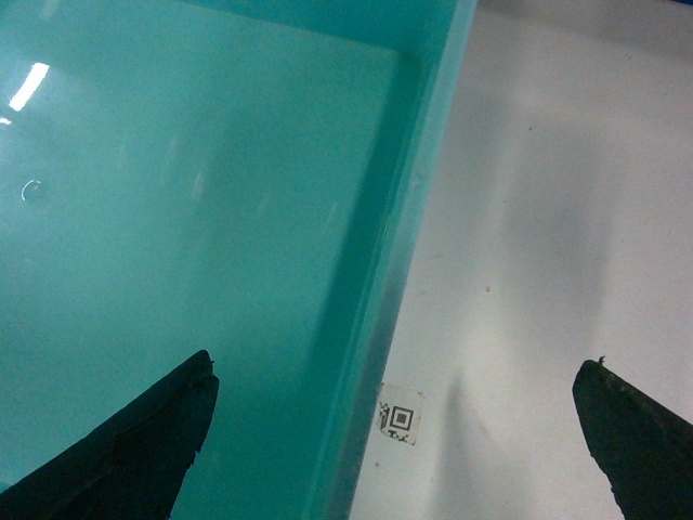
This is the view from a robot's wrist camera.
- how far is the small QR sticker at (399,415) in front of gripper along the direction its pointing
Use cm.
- 3.6 centimeters
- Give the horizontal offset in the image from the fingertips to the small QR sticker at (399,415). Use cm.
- right by 0.7 centimeters
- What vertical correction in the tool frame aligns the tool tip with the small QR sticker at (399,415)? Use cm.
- down by 5.7 centimeters
